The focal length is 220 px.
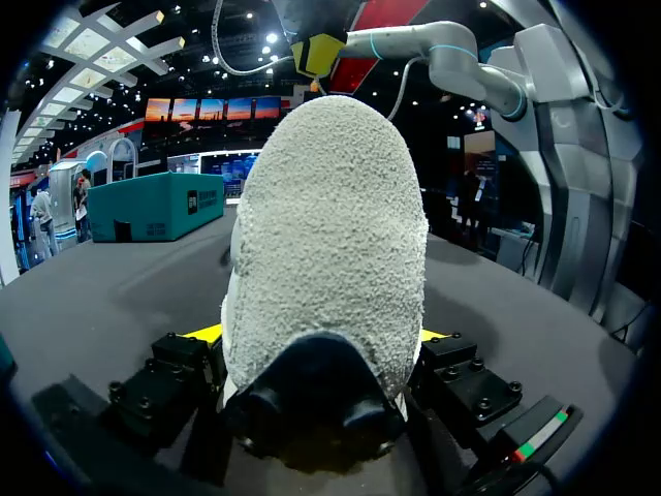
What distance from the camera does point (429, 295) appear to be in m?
0.21

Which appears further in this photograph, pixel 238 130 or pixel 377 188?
pixel 238 130

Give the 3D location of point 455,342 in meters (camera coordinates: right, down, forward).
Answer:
(0.053, 0.038, 0.069)

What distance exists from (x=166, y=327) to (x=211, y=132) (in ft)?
18.36

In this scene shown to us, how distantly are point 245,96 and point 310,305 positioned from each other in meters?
5.85

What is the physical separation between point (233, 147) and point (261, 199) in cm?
546.1

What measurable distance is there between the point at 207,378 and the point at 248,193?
0.07 meters

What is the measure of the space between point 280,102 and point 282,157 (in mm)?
5778

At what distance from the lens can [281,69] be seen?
13.252 feet

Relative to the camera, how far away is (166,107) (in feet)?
11.71

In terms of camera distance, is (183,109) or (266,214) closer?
(266,214)

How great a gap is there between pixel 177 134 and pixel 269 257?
5.94m

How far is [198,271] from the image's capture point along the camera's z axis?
0.815 feet

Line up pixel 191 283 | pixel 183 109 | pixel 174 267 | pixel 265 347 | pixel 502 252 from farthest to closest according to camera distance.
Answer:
pixel 183 109 > pixel 502 252 > pixel 174 267 > pixel 191 283 > pixel 265 347

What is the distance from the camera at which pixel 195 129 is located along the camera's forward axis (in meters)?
4.07

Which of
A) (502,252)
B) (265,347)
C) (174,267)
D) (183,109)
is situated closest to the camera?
(265,347)

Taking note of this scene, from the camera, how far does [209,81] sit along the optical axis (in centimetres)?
364.8

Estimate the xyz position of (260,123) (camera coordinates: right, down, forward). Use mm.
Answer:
(-1510, -2988, 4524)

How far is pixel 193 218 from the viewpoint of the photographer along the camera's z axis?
0.46 m

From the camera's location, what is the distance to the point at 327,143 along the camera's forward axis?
0.06 meters

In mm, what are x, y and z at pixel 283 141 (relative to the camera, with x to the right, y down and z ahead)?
(-13, -35, 65)

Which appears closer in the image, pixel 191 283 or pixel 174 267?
pixel 191 283

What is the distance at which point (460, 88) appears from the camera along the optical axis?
0.32 meters
